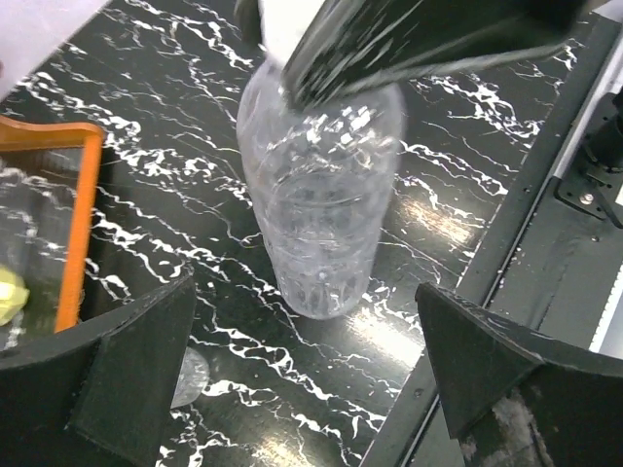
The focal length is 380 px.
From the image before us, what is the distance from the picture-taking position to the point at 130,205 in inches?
20.02

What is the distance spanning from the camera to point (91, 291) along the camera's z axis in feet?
1.547

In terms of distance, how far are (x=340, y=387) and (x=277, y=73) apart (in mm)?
395

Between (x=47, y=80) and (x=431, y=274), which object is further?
(x=47, y=80)

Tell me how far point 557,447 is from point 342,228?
0.331ft

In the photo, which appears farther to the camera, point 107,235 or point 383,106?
point 107,235

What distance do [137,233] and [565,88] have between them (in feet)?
2.142

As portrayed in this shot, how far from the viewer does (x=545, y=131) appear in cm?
54.3

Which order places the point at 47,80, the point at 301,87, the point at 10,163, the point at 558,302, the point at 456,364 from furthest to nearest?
1. the point at 47,80
2. the point at 10,163
3. the point at 558,302
4. the point at 456,364
5. the point at 301,87

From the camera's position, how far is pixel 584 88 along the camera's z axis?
56.7cm

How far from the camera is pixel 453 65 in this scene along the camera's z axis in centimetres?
10.5

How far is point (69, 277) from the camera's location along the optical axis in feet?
1.486

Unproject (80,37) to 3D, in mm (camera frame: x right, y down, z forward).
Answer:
(-375, -322, 605)

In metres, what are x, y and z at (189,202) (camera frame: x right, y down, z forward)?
(-0.166, -0.046, 0.509)

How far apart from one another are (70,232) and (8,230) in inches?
3.31

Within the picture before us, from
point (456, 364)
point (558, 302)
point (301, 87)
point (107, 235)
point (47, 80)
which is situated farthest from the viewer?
point (47, 80)

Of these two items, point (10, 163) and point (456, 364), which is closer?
point (456, 364)

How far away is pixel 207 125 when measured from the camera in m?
0.548

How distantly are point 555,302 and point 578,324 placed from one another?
0.115ft

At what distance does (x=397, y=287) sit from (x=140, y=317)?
39.8 cm

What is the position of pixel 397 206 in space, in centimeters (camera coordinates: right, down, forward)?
(11.2, -4.0, 50.4)

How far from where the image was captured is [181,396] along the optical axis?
42.1 centimetres

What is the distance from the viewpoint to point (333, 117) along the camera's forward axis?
114 mm
